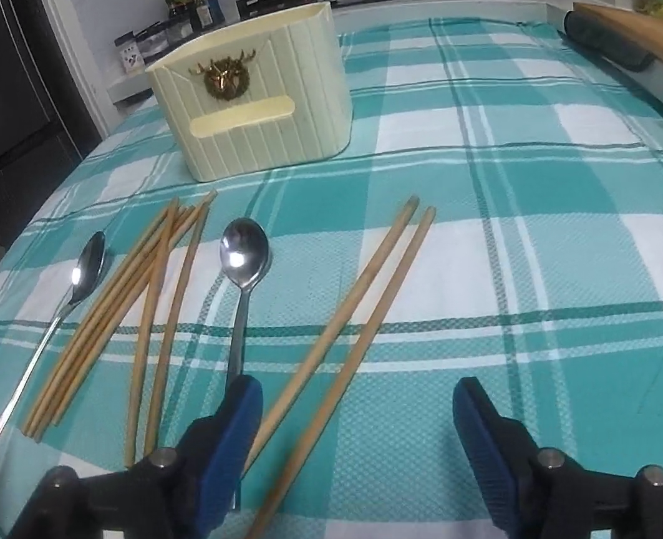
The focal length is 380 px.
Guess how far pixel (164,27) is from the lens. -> approximately 84.0 centimetres
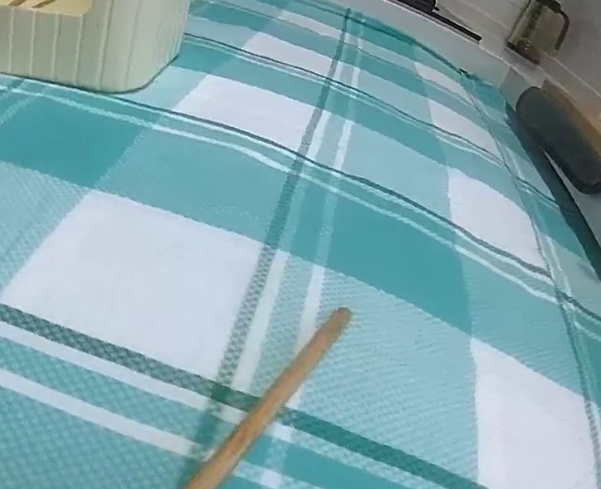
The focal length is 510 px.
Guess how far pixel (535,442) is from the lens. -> approximately 18.8 centimetres
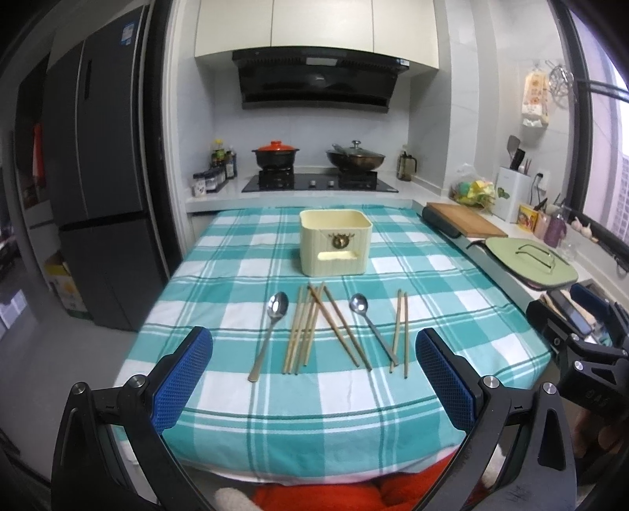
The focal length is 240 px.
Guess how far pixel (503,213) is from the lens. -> approximately 86.5 centimetres
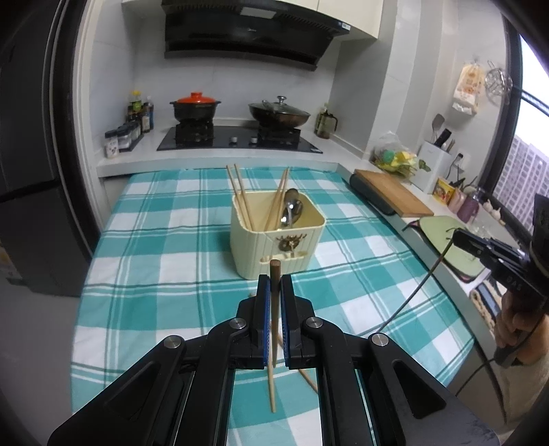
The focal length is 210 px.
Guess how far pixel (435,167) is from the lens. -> approximately 77.5 centimetres
